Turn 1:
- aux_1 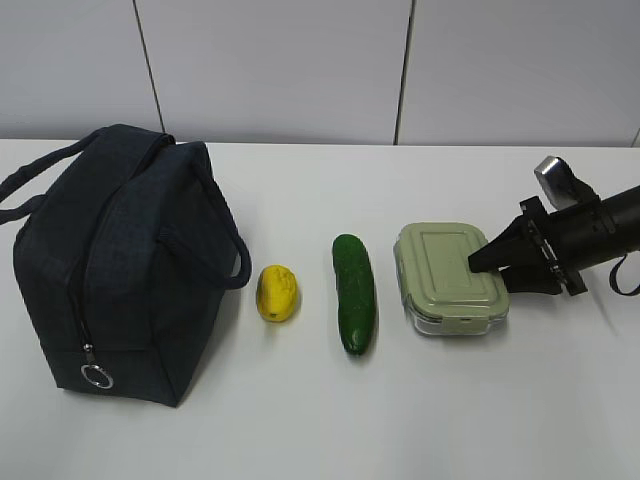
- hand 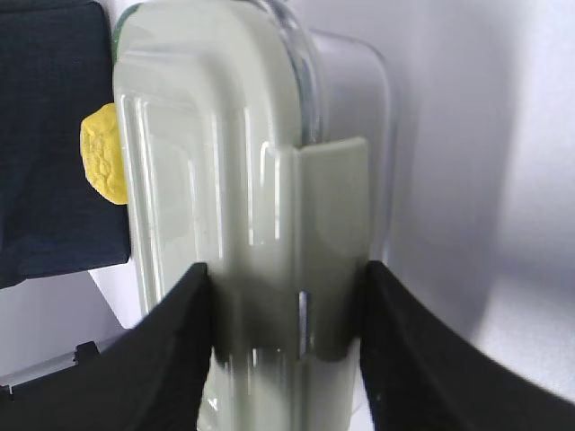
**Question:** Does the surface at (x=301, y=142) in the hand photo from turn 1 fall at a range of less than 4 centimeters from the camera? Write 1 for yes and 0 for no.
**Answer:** 0

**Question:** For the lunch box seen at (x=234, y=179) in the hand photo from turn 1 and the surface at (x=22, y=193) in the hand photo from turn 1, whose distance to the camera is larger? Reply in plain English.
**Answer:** Given the lunch box seen at (x=234, y=179) in the hand photo from turn 1 and the surface at (x=22, y=193) in the hand photo from turn 1, the farther one from the lens is the surface at (x=22, y=193) in the hand photo from turn 1.

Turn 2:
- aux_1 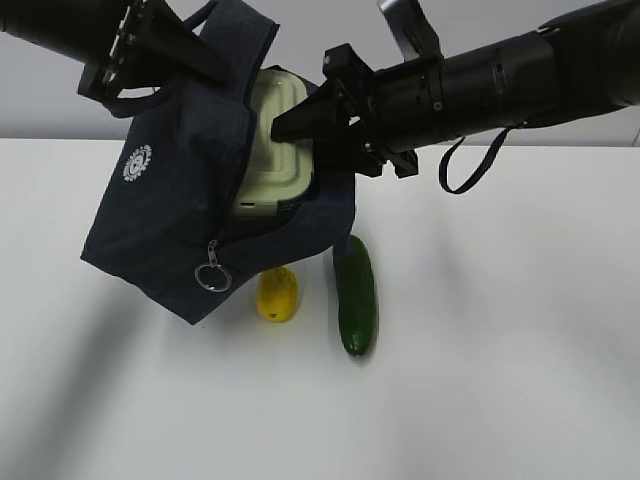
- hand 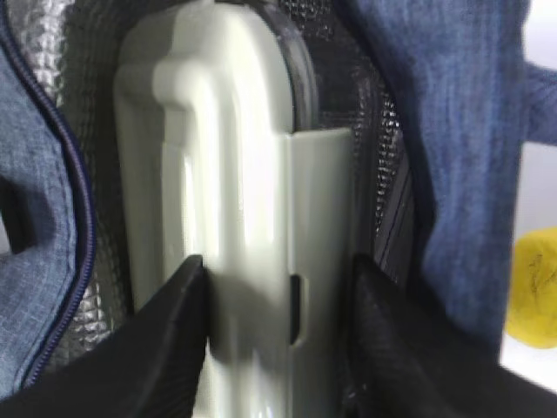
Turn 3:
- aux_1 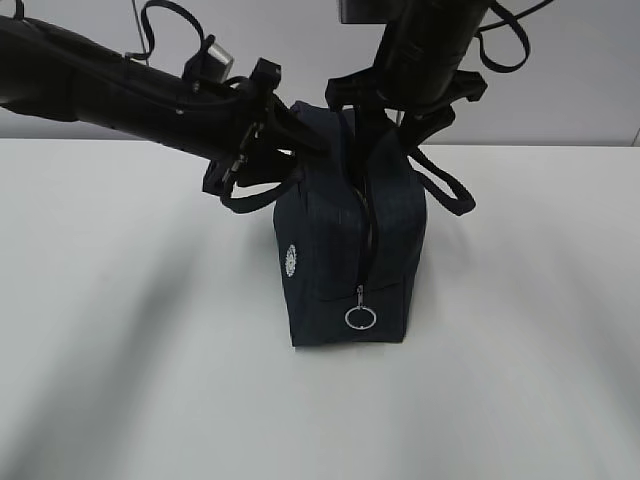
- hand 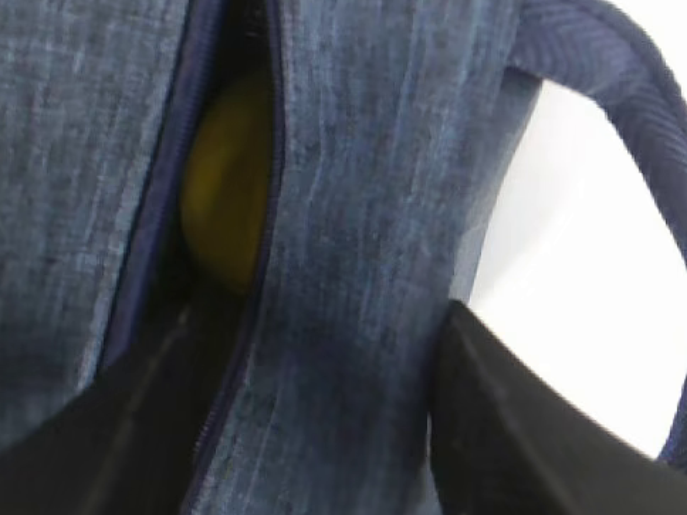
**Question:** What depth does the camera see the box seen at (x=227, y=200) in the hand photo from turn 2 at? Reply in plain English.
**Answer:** The box seen at (x=227, y=200) in the hand photo from turn 2 sits 9.9 centimeters from the camera.

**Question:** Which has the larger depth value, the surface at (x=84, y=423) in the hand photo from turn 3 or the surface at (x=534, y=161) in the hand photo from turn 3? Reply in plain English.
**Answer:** Seen from the camera, of the surface at (x=84, y=423) in the hand photo from turn 3 and the surface at (x=534, y=161) in the hand photo from turn 3 the further one is the surface at (x=534, y=161) in the hand photo from turn 3.

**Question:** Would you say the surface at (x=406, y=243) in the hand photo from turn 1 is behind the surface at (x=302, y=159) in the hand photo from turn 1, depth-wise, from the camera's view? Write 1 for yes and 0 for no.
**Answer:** 1

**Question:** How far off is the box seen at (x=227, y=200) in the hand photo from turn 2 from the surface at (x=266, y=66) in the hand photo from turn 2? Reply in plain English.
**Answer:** Straight-line distance, the surface at (x=266, y=66) in the hand photo from turn 2 to the box seen at (x=227, y=200) in the hand photo from turn 2: 3.1 centimeters.

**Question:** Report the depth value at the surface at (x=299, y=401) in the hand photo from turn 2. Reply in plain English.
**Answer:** As far as I can tell, the surface at (x=299, y=401) in the hand photo from turn 2 is 10.4 centimeters from the camera.

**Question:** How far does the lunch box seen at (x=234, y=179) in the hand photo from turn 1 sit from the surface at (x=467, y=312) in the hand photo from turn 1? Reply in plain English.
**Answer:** The Euclidean distance from the surface at (x=467, y=312) in the hand photo from turn 1 to the lunch box seen at (x=234, y=179) in the hand photo from turn 1 measures 7.8 centimeters.

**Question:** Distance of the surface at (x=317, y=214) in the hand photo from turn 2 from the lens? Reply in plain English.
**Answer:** The picture puts the surface at (x=317, y=214) in the hand photo from turn 2 at a depth of 9.6 centimeters.

